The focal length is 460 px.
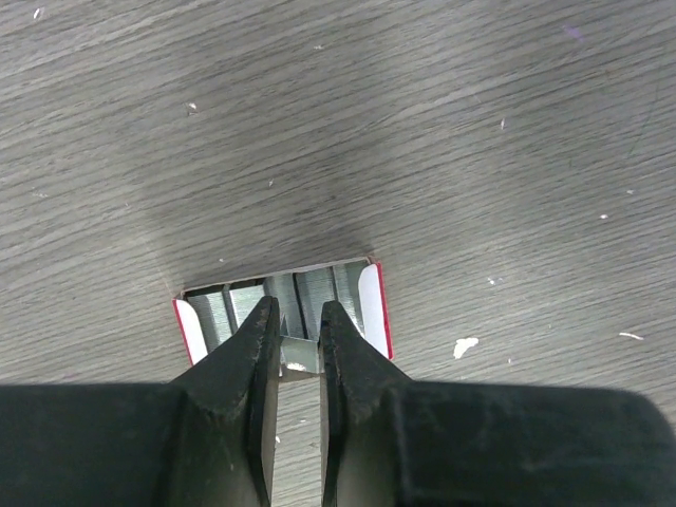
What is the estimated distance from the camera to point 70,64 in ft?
0.46

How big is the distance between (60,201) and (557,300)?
183mm

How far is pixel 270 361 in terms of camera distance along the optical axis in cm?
9.6

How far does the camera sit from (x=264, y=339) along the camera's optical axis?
0.10m

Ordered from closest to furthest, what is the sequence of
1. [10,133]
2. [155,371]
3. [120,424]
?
[120,424] < [10,133] < [155,371]

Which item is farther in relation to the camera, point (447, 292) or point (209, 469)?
point (447, 292)

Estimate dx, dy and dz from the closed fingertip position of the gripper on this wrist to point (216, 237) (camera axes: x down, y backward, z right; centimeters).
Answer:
(-2.5, -1.0, -2.9)

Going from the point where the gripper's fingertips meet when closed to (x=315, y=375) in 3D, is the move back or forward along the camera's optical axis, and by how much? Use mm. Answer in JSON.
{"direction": "forward", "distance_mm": 20}

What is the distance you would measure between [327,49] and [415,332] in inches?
4.12

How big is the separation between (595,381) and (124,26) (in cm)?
21.5

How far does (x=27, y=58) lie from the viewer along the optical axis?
0.449 ft

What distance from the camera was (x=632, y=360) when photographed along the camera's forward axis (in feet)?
0.61

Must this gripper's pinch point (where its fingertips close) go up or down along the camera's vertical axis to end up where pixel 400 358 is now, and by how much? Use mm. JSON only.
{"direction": "down", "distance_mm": 22}

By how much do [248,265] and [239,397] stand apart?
0.317ft

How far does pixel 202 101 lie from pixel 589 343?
0.17 m

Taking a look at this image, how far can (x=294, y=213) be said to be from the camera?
0.520ft

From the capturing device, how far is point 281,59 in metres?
0.14

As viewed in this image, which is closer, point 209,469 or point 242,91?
point 209,469

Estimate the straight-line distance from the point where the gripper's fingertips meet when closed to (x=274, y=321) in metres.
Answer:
0.03

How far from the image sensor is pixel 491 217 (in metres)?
0.17

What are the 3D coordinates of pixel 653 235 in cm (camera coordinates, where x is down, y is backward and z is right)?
(-0.7, -17.3, 11.4)

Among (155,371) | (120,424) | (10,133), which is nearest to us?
(120,424)

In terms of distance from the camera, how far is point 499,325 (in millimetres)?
178

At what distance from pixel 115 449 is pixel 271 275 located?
0.425ft

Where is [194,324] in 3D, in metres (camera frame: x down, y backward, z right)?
(0.024, -0.153, -0.049)

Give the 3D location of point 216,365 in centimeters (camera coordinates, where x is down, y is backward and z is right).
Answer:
(2.2, -8.7, -2.4)

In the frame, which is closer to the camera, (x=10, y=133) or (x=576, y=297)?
(x=10, y=133)
